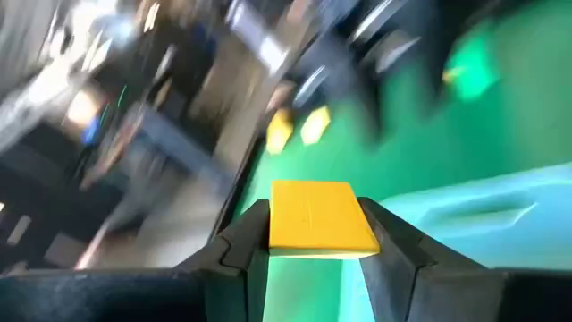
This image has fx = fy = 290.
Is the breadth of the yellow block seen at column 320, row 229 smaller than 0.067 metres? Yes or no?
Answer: Yes
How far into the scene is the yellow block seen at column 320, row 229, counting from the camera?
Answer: Roughly 0.084 metres
